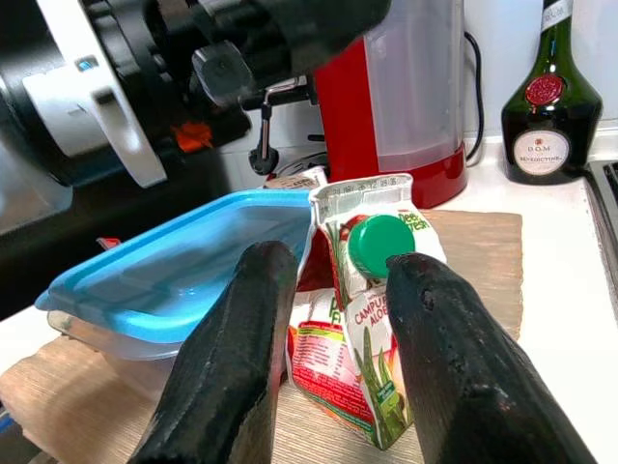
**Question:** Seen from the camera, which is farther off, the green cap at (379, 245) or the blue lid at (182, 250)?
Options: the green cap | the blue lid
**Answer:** the blue lid

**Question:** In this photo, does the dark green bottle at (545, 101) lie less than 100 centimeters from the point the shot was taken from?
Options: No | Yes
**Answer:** Yes

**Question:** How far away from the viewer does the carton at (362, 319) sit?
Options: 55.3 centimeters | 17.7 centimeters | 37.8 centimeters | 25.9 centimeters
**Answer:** 17.7 centimeters

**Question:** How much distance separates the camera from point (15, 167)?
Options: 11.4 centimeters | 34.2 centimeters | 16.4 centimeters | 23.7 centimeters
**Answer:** 11.4 centimeters

